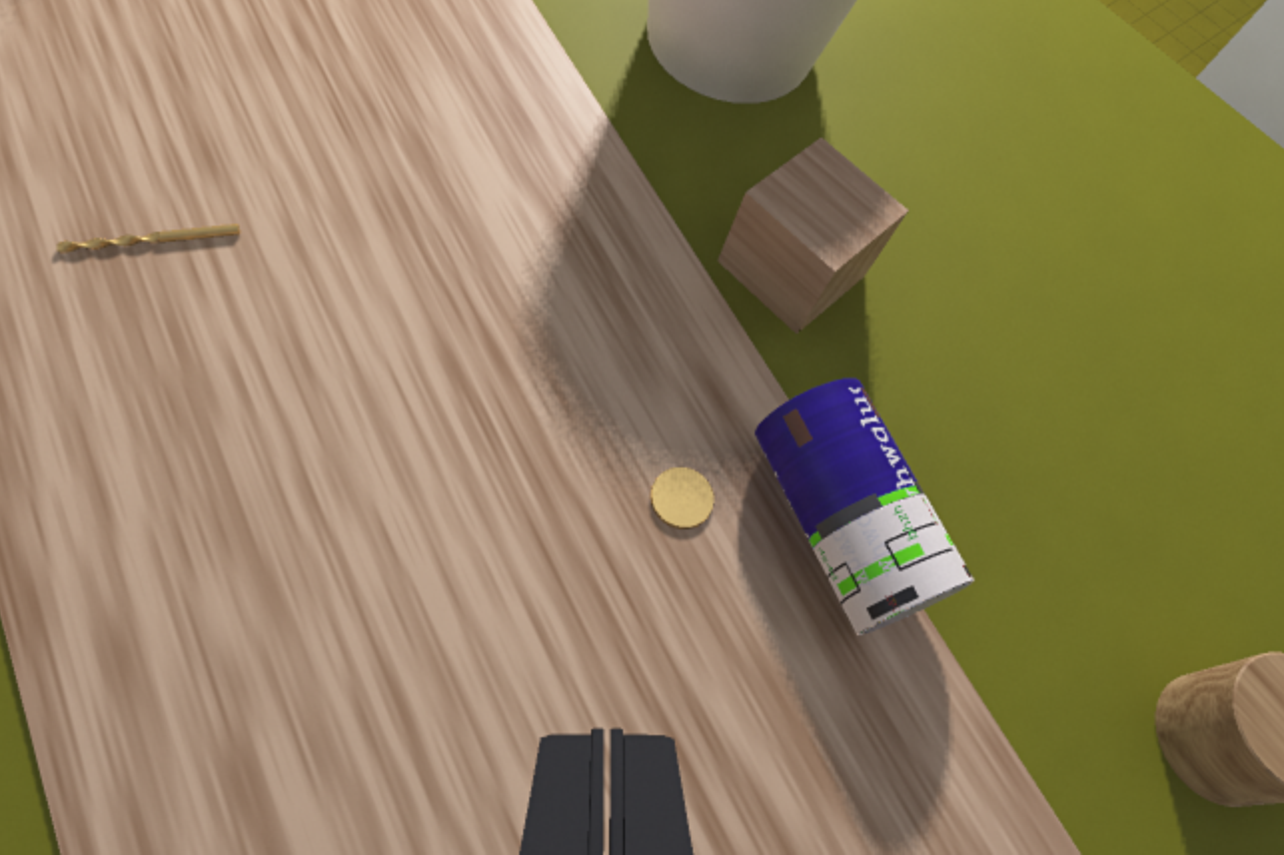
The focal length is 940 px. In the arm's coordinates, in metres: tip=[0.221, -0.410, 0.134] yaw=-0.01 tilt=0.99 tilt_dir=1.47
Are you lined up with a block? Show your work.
Block: pixel (809, 232)
Going straight down, the gripper lands at: (527, 824)
Gap right in the image ≈ 0.072 m
Gap up in the image ≈ 0.156 m
Image right, in the arm's axes = (cos(yaw), sin(yaw)) = (cos(-0.01), sin(-0.01)) = (1.000, -0.010)
Image up, in the arm's axes = (-sin(yaw), cos(yaw)) = (0.010, 1.000)
Move = gap right × image right + gap up × image up = 0.072 × (1.000, -0.010) + 0.156 × (0.010, 1.000) = (0.074, 0.155) m
Goal = tip + move = (0.221, -0.410) + (0.074, 0.155) = (0.295, -0.255) m
Distance to move = √(0.074² + 0.155²) = 0.172 m
Lined up (within 0.02 m)? 0.172 ≥ 0.02, so no
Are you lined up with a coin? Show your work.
Coin: pixel (681, 498)
Going straight down, the gripper lands at: (527, 824)
Gap right in the image ≈ 0.039 m
Gap up in the image ≈ 0.083 m
Image right, in the arm's axes = (cos(yaw), sin(yaw)) = (cos(-0.01), sin(-0.01)) = (1.000, -0.010)
Image up, in the arm's axes = (-sin(yaw), cos(yaw)) = (0.010, 1.000)
Move = gap right × image right + gap up × image up = 0.039 × (1.000, -0.010) + 0.083 × (0.010, 1.000) = (0.040, 0.083) m
Goal = tip + move = (0.221, -0.410) + (0.040, 0.083) = (0.261, -0.327) m
Distance to move = √(0.040² + 0.083²) = 0.092 m
Lined up (within 0.02 m)? 0.092 ≥ 0.02, so no
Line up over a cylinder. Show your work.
Cylinder: pixel (1261, 732)
Going straight down, the gripper lands at: (527, 824)
Gap right in the image ≈ 0.175 m
Gap up in the image ≈ 0.022 m
Image right, in the arm's axes = (cos(yaw), sin(yaw)) = (cos(-0.01), sin(-0.01)) = (1.000, -0.010)
Image up, in the arm's axes = (-sin(yaw), cos(yaw)) = (0.010, 1.000)
Move = gap right × image right + gap up × image up = 0.175 × (1.000, -0.010) + 0.022 × (0.010, 1.000) = (0.175, 0.020) m
Goal = tip + move = (0.221, -0.410) + (0.175, 0.020) = (0.396, -0.390) m
Distance to move = √(0.175² + 0.020²) = 0.176 m
Lined up already (within 0.02 m)? 0.176 ≥ 0.02, so no
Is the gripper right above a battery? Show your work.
Battery: pixel (861, 506)
Going straight down, the gripper lands at: (527, 824)
Gap right in the image ≈ 0.079 m
Gap up in the image ≈ 0.073 m
Image right, in the arm's axes = (cos(yaw), sin(yaw)) = (cos(-0.01), sin(-0.01)) = (1.000, -0.010)
Image up, in the arm's axes = (-sin(yaw), cos(yaw)) = (0.010, 1.000)
Move = gap right × image right + gap up × image up = 0.079 × (1.000, -0.010) + 0.073 × (0.010, 1.000) = (0.080, 0.072) m
Goal = tip + move = (0.221, -0.410) + (0.080, 0.072) = (0.301, -0.338) m
Distance to move = √(0.080² + 0.072²) = 0.108 m
Lined up (within 0.02 m)? 0.108 ≥ 0.02, so no
